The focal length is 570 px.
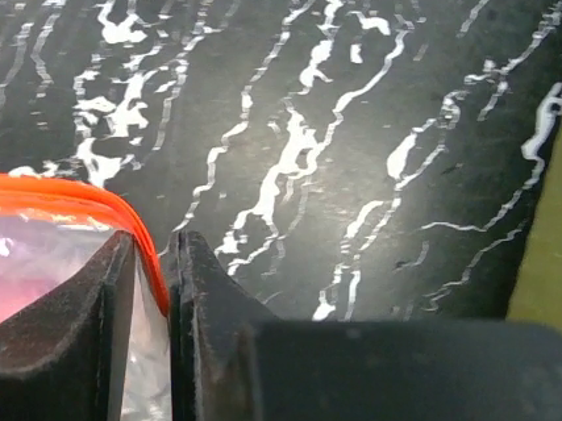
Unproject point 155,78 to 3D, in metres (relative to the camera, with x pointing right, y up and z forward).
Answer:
(-0.075, 0.079, 0.332)

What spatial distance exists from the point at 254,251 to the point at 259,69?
10.7 centimetres

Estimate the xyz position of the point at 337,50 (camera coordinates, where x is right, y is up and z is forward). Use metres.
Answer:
(0.032, 0.093, 0.336)

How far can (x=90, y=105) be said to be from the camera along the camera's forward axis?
33.0cm

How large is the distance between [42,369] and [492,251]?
311 mm

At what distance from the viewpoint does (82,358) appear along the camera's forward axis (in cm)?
8.8

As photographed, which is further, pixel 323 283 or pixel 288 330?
pixel 323 283

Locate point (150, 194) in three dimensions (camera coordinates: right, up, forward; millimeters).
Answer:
(-78, 10, 332)

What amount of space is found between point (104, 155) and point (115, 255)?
223 millimetres

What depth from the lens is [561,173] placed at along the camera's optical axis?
29.7 centimetres

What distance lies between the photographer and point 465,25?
33.8 cm

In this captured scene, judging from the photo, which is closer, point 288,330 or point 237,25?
point 288,330

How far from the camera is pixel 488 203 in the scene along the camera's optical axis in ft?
1.113

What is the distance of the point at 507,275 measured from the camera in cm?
34.0

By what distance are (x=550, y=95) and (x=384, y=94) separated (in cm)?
8.9

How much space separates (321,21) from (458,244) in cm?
14.8

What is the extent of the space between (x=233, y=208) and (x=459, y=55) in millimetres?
154

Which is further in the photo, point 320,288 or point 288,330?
point 320,288

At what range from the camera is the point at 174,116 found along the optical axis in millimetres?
332

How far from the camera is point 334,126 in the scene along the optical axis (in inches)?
13.23

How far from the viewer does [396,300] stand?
33.8 cm
